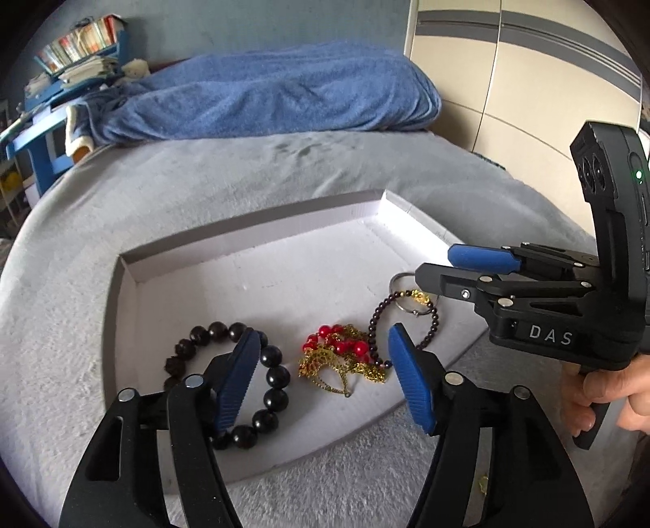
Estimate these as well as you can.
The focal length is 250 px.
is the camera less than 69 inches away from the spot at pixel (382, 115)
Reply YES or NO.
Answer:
YES.
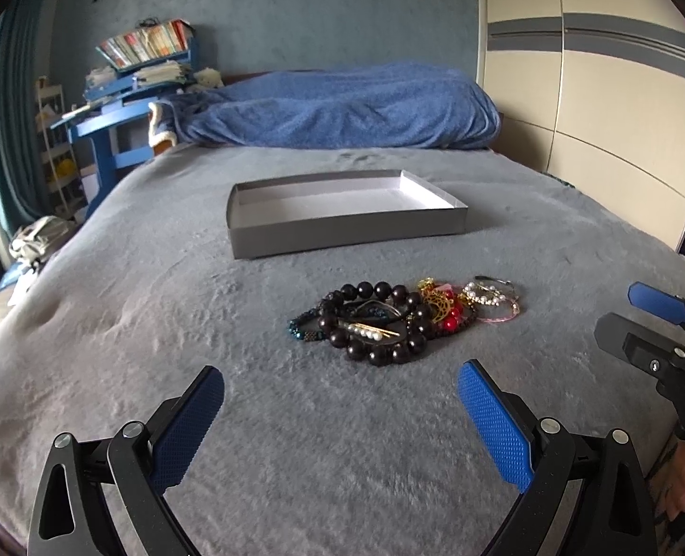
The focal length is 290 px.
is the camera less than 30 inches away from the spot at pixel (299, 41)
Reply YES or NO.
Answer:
NO.
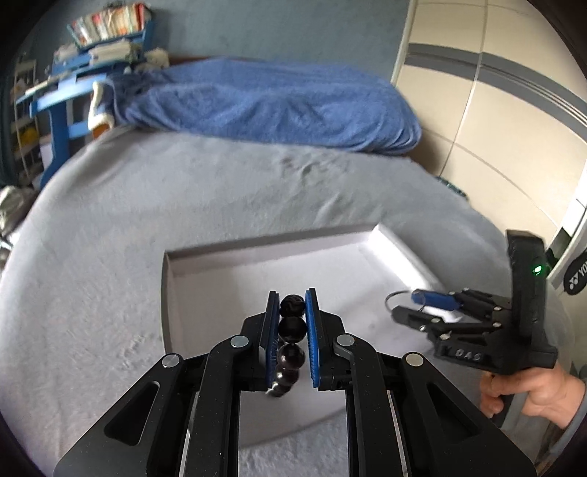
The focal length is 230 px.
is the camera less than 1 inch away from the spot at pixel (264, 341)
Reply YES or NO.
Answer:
NO.
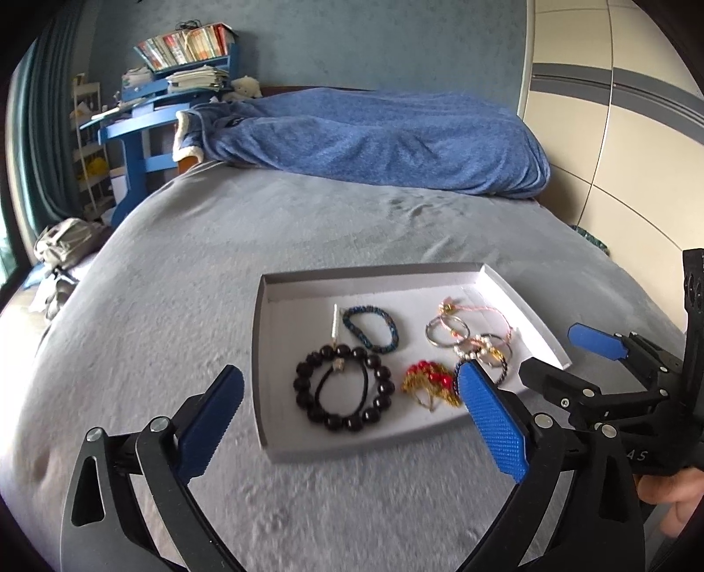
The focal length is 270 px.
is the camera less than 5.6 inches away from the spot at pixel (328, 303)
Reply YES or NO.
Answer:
NO.
